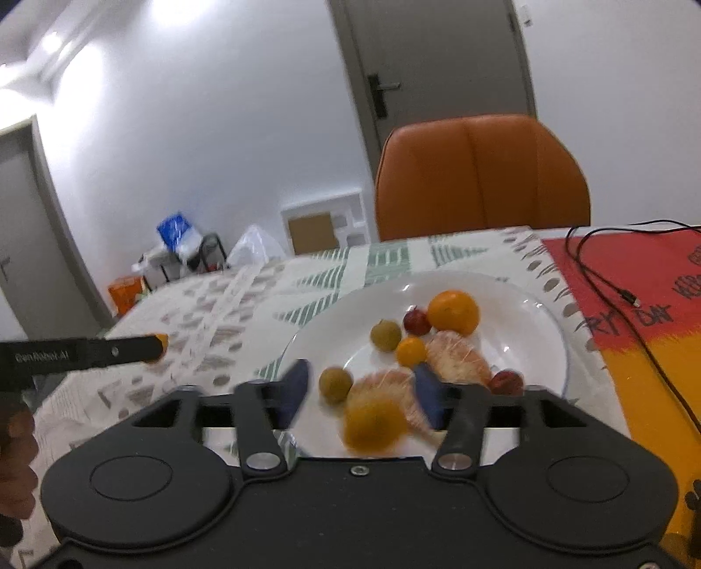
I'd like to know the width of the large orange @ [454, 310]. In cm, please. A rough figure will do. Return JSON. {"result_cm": 4}
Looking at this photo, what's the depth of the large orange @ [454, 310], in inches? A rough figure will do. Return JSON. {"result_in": 10}
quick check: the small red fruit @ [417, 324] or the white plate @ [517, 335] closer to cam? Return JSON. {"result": "white plate"}
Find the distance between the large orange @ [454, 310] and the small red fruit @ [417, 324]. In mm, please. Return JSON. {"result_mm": 37}
